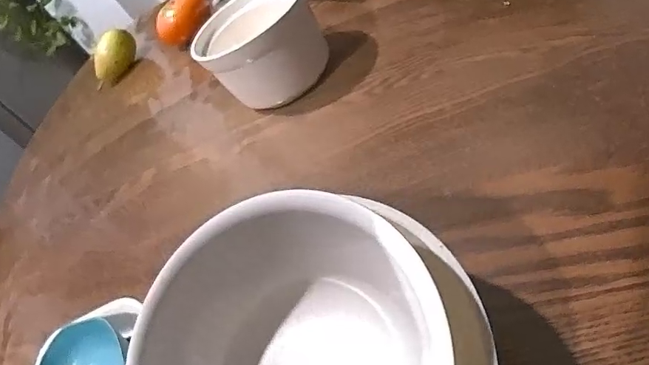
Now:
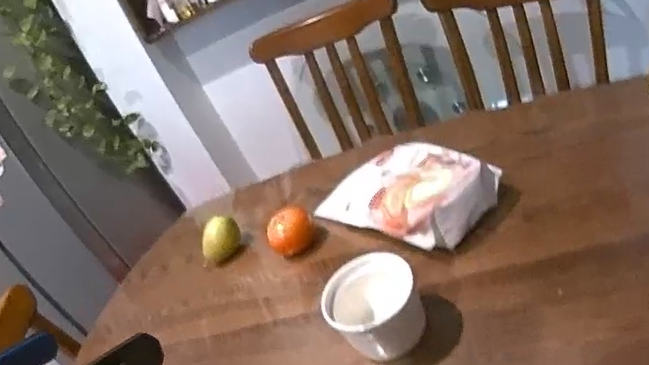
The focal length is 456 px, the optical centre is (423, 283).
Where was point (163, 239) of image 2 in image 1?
[68, 88]
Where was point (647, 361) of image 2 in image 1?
[639, 68]
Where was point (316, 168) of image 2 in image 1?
out of view
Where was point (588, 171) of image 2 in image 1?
out of view
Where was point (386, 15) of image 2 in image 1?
out of view
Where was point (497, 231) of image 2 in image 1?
out of view
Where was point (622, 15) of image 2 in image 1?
out of view
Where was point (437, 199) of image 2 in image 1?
out of view
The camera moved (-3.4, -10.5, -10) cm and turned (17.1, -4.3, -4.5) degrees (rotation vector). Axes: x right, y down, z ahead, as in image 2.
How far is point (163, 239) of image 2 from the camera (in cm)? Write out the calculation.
Same point in image 1: (68, 88)
Lens distortion: too large to triangulate
Depth ≈ 74.3 cm
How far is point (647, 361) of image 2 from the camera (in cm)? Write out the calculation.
Same point in image 1: (639, 68)
Lens distortion: too large to triangulate
Depth ≈ 32.7 cm
